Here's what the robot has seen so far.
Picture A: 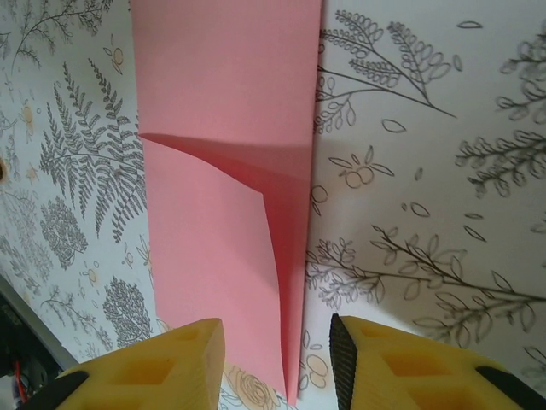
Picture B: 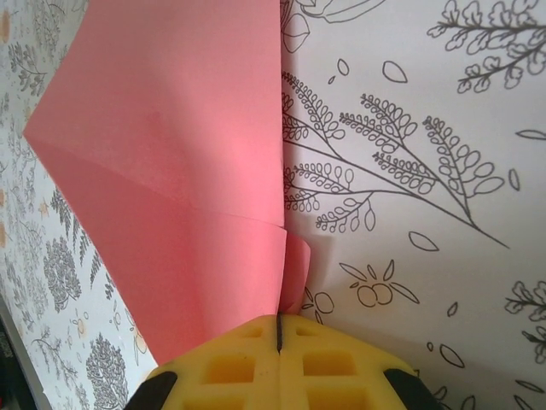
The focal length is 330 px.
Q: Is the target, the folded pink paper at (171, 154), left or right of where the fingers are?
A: left
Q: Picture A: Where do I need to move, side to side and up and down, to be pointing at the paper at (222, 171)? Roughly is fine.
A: 2 cm left / 3 cm up
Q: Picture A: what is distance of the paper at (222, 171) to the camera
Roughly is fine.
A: 13 cm
